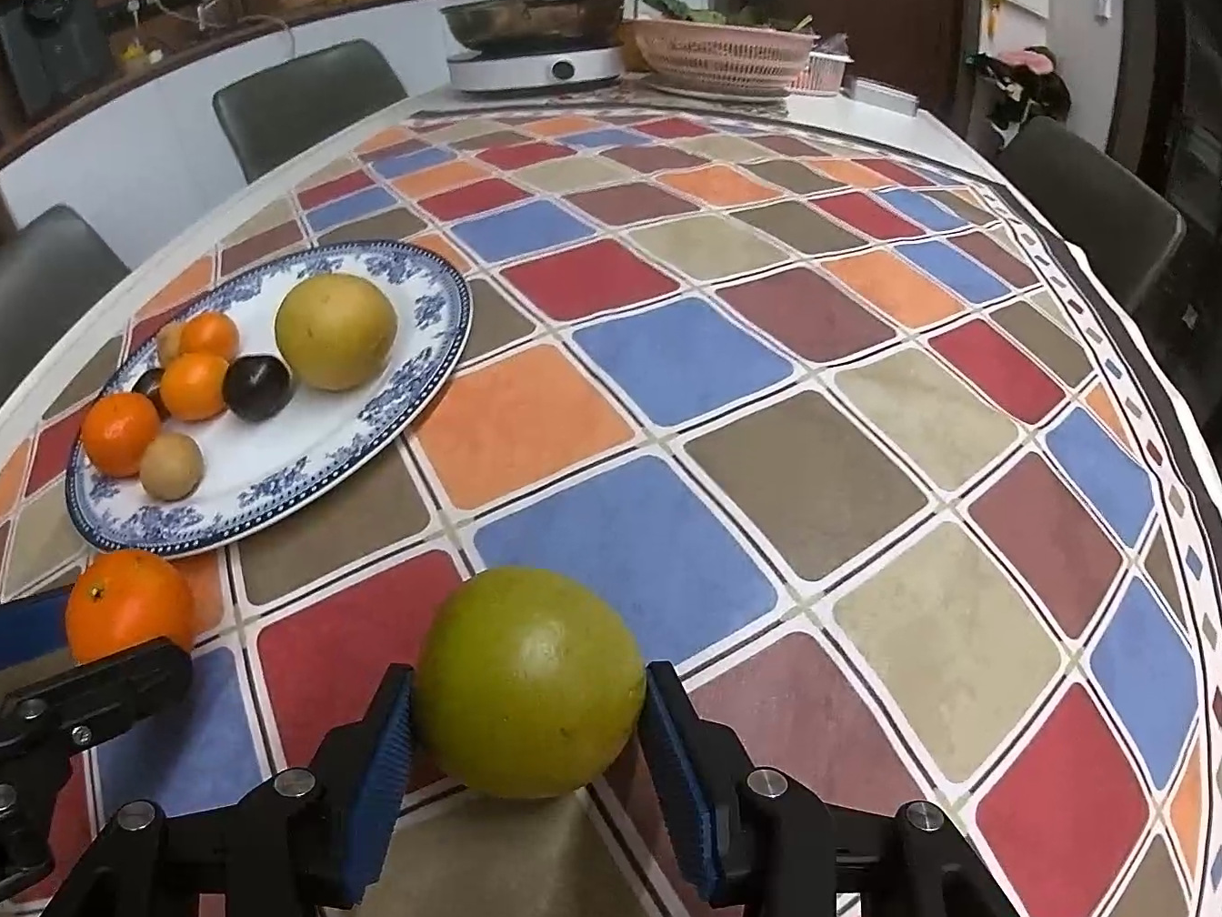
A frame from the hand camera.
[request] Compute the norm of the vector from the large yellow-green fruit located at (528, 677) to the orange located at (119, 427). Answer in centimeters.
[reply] 21.2cm
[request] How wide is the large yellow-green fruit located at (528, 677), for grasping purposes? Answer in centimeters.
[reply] 4.3cm
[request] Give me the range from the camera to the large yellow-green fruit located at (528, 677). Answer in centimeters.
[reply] 9.1cm
